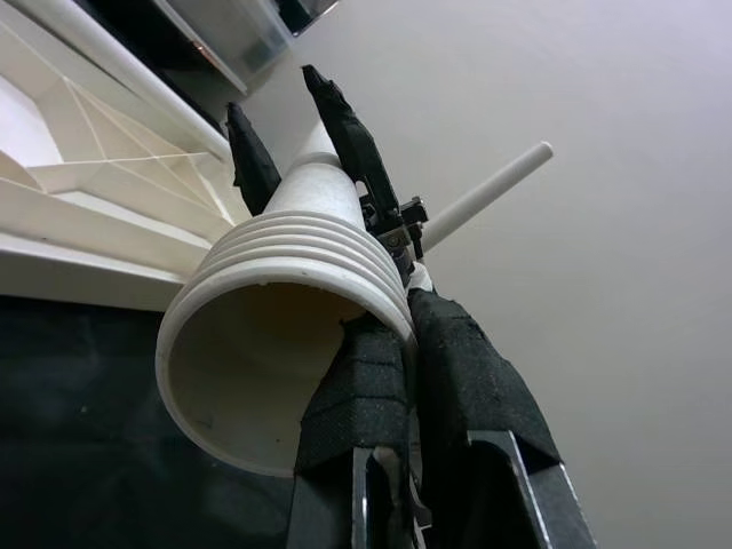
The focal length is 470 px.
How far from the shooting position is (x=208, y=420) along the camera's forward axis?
3.70 inches

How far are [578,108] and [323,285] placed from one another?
827 millimetres

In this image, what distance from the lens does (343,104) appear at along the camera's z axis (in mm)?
212

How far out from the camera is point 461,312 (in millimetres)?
84

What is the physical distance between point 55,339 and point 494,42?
831 millimetres

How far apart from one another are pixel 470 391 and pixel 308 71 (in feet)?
0.623

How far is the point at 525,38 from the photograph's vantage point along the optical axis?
31.87 inches

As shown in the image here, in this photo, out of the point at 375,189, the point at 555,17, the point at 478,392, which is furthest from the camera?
the point at 555,17

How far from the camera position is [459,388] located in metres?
0.066

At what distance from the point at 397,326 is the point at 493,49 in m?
0.877

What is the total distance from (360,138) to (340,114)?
1.4 cm

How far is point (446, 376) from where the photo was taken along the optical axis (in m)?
0.069

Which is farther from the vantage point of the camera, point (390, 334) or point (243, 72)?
point (243, 72)

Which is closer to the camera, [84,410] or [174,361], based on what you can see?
[174,361]

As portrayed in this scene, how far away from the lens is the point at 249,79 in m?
0.935

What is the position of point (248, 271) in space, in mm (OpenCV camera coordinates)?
(-20, 0, 76)

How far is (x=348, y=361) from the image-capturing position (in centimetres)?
7.1

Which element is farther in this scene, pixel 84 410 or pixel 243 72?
pixel 243 72

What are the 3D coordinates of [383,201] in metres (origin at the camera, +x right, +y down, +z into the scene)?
(0.007, -0.035, 0.223)

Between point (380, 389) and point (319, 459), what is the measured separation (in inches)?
0.51

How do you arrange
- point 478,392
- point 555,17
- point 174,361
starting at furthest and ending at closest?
point 555,17
point 174,361
point 478,392

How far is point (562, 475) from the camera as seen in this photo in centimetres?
6.0

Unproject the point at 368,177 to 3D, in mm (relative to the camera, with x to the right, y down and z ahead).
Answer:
(0, -46, 219)
